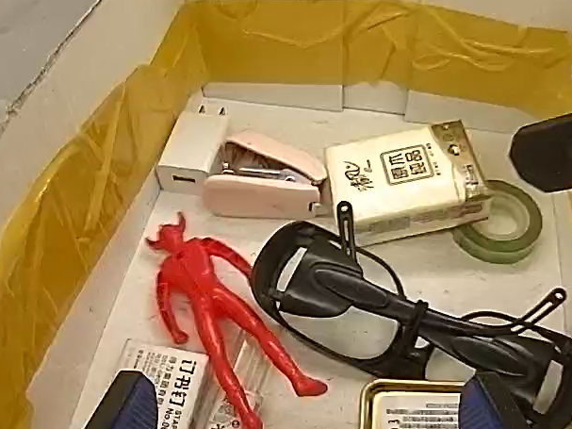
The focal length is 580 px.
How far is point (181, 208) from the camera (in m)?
0.299
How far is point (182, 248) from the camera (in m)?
0.275
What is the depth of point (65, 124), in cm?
21.5
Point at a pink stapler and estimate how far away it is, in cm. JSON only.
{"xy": [268, 180], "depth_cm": 28.9}
